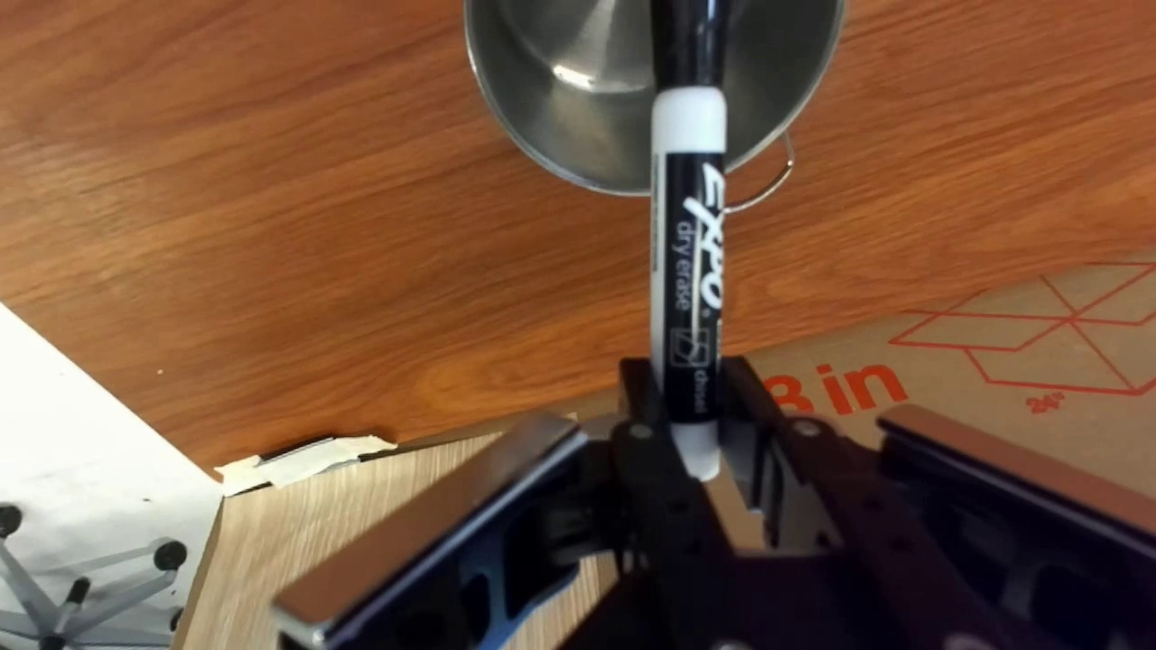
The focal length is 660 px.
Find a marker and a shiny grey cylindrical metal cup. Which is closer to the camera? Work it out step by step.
Marker: at (696, 109), depth: about 13.8 cm
Shiny grey cylindrical metal cup: at (560, 51), depth: about 22.4 cm
Comparison: 13.8 < 22.4
Closer to the camera: marker
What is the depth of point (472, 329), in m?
0.33
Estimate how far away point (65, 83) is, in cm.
23.9
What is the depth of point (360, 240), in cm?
29.2
